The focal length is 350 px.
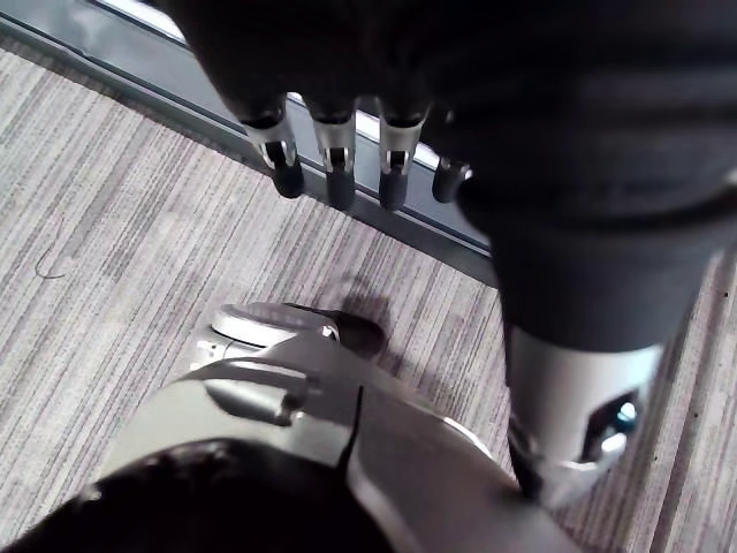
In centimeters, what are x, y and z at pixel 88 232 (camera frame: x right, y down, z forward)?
(-44.2, -8.3, 53.0)

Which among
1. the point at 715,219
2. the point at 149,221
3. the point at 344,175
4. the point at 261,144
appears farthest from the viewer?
the point at 149,221

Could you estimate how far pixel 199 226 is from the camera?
0.55m

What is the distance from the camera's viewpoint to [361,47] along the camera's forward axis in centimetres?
7.0

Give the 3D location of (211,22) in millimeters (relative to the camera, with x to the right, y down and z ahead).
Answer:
(-35, -55, 73)

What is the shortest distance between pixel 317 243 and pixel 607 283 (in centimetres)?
53.3

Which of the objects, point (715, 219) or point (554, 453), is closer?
point (715, 219)

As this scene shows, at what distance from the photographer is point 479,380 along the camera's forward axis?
569 mm

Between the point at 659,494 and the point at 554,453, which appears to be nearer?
the point at 554,453

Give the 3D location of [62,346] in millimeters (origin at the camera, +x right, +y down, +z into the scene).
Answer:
(-460, 86, 506)

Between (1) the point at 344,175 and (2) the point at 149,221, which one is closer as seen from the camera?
(1) the point at 344,175

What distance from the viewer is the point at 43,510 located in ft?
1.56

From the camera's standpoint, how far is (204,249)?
0.55m

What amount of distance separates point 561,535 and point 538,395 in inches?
2.63

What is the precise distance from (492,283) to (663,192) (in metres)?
0.54

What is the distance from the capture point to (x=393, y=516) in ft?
0.24

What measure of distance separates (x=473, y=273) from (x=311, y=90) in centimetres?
51.1

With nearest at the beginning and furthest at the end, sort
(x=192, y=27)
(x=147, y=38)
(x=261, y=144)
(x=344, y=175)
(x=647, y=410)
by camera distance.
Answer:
(x=192, y=27) → (x=261, y=144) → (x=344, y=175) → (x=147, y=38) → (x=647, y=410)

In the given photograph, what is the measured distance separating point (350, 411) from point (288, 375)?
0.02m

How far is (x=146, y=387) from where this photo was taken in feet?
1.69

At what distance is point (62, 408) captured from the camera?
0.50 metres

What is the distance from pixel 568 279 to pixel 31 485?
0.72 m

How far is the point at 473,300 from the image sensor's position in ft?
1.92
